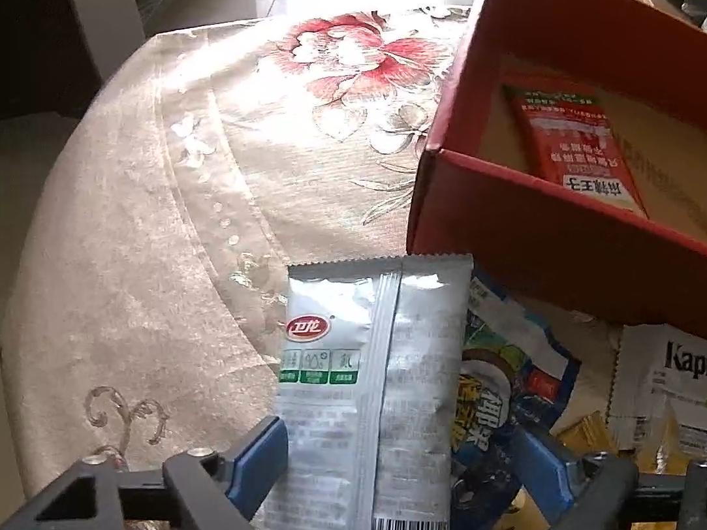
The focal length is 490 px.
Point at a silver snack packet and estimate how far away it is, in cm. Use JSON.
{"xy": [372, 346], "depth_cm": 15.6}
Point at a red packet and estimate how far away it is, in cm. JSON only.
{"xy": [572, 146], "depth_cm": 22.4}
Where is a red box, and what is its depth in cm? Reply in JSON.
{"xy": [550, 243], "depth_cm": 16.3}
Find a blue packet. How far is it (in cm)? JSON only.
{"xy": [518, 376], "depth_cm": 17.4}
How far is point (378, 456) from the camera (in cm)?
14.4
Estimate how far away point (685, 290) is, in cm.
16.1
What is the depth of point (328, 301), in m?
0.169
